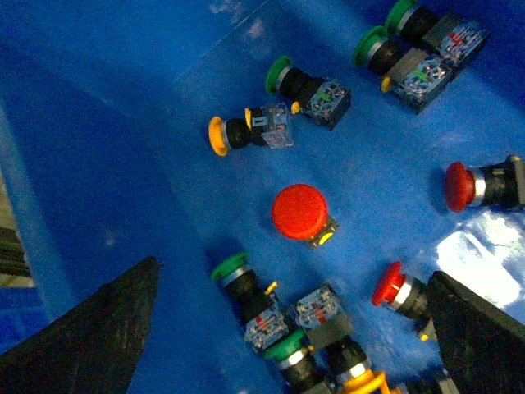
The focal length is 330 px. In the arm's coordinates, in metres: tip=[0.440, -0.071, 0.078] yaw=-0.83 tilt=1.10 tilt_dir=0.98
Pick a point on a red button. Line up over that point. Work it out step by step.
Red button: pixel (299, 209)
Spot straight below the gripper: (368, 341)
Gap right in the image ≈ -0.021 m
Gap up in the image ≈ 0.069 m
Image right, in the arm's axes = (cos(yaw), sin(yaw)) = (cos(-0.83), sin(-0.83)) = (0.675, -0.738)
Image up, in the arm's axes = (-sin(yaw), cos(yaw)) = (0.738, 0.675)
Move = gap right * image right + gap up * image up = -0.021 * (0.675, -0.738) + 0.069 * (0.738, 0.675) = (0.037, 0.062) m
Goal = tip + move = (0.440, -0.071) + (0.037, 0.062) = (0.477, -0.009) m
Length of the move = sqrt(0.037^2 + 0.062^2) = 0.072 m
Already lined up (within 0.02 m)? 0.072 >= 0.02, so no
